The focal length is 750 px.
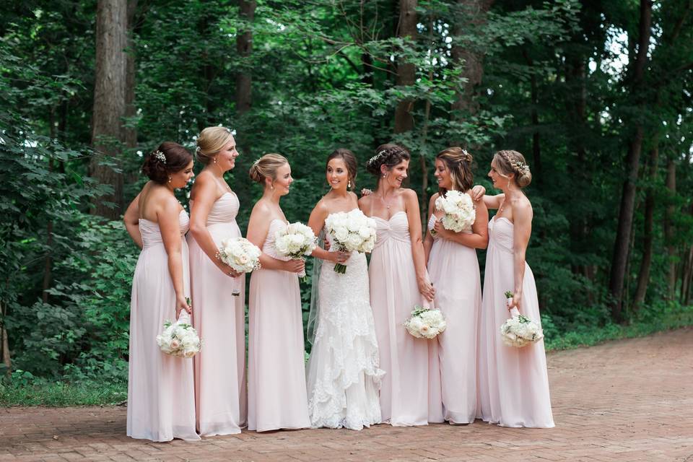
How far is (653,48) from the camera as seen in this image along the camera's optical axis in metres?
21.1

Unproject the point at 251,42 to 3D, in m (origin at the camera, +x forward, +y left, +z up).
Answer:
(17.52, 2.23, 4.41)

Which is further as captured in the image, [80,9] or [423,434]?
[80,9]

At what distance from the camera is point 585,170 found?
66.9 feet

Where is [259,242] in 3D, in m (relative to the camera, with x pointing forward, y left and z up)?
(6.87, 0.80, -0.10)

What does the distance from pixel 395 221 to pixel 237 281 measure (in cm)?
166

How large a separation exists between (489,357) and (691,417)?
7.14 ft

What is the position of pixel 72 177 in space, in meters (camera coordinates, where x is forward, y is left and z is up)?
(8.80, 3.23, 0.63)

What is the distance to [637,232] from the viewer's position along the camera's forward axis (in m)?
25.3

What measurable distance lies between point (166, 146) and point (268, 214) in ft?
3.69

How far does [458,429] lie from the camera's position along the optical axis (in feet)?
22.2

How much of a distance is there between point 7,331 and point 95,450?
866cm

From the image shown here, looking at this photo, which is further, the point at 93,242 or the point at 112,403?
the point at 93,242

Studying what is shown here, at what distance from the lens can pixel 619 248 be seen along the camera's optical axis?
69.2 ft

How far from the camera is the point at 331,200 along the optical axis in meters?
7.19

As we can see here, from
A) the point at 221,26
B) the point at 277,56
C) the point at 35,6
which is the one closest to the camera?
the point at 35,6

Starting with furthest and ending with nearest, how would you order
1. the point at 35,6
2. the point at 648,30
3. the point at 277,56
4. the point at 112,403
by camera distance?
1. the point at 648,30
2. the point at 277,56
3. the point at 35,6
4. the point at 112,403

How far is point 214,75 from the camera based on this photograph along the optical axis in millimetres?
17875

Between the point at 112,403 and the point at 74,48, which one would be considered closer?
the point at 112,403

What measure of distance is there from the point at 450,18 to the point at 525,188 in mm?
5971

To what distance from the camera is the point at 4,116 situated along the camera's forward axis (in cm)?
820

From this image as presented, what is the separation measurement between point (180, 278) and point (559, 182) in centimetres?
1502

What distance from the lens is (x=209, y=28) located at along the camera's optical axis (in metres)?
17.1
